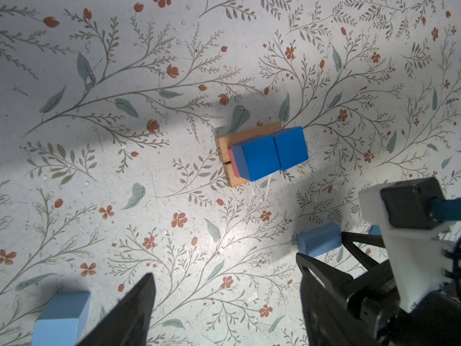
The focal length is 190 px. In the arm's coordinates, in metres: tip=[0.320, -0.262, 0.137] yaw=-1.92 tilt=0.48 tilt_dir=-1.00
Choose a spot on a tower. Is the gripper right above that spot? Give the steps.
Tower: at (264, 155)
Spot straight below the gripper: (190, 212)
Gap right in the picture ≈ 0.055 m
Gap up in the picture ≈ 0.058 m
Picture right, in the arm's axes = (cos(yaw), sin(yaw)) = (cos(-1.92), sin(-1.92)) = (-0.342, -0.940)
Picture up, in the arm's axes = (-sin(yaw), cos(yaw)) = (0.940, -0.342)
Move = gap right × picture right + gap up × picture up = 0.055 × (-0.342, -0.940) + 0.058 × (0.940, -0.342) = (0.036, -0.072) m
Target = tip + move = (0.320, -0.262) + (0.036, -0.072) = (0.356, -0.334) m
Distance to move = √(0.036² + (-0.072)²) = 0.080 m
Lined up (within 0.02 m)? 0.080 ≥ 0.02, so no
